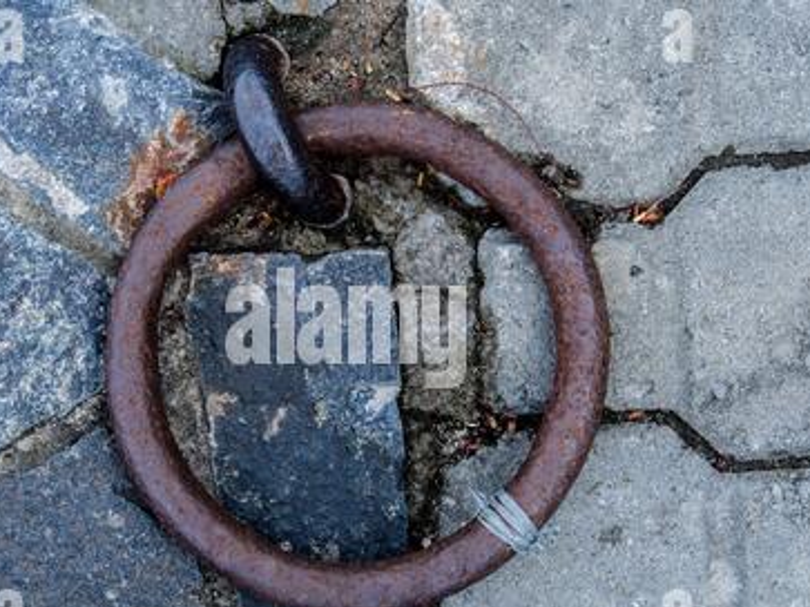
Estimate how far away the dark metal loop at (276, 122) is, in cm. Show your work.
Endpoints: (236, 39), (326, 228)
Actual size: about 9.3 cm
Size in the image = sqrt((326 - 236)^2 + (228 - 39)^2) = 209 px
Focal length: about 1910 px
Depth = focal length * actual size / size in the image = 1910 * 9.3 / 209 = 85.0 cm
